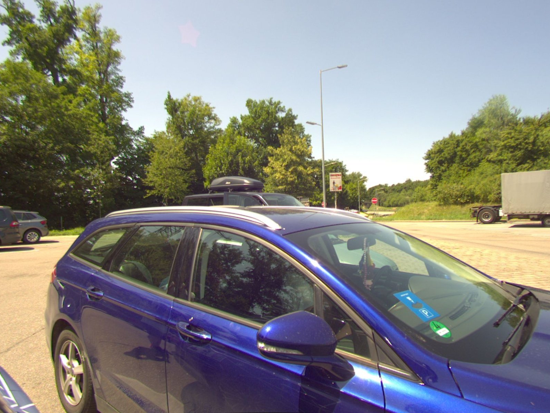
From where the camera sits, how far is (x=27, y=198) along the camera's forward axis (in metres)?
25.5

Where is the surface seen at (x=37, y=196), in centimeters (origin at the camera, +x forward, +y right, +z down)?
(2704, -1890, -82)

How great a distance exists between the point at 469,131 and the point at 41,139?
59.0 meters

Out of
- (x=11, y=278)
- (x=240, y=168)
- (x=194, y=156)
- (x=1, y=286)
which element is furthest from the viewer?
(x=194, y=156)

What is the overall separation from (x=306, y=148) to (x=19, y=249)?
18222mm

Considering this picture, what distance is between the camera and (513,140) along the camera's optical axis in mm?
36315

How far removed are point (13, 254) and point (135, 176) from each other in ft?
103

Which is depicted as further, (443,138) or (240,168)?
(443,138)

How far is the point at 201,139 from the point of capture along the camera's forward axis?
168 ft

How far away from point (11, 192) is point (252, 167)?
2005 cm

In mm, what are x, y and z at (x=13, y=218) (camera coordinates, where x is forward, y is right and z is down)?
(13197, -10162, 443)

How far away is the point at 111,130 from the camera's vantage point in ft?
116

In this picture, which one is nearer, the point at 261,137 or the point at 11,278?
the point at 11,278

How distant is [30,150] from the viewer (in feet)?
85.6

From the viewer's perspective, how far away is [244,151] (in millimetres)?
36627

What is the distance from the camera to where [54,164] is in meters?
27.0

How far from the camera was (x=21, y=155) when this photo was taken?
2533cm

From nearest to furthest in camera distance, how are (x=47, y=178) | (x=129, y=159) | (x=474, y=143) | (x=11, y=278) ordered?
(x=11, y=278) → (x=47, y=178) → (x=129, y=159) → (x=474, y=143)

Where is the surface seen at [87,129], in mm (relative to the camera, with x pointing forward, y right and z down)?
(29836, -16407, -6583)

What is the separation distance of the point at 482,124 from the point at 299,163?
122 feet

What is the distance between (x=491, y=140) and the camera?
47.0 metres

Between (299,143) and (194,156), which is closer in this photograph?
(299,143)

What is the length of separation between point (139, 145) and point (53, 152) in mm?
15276
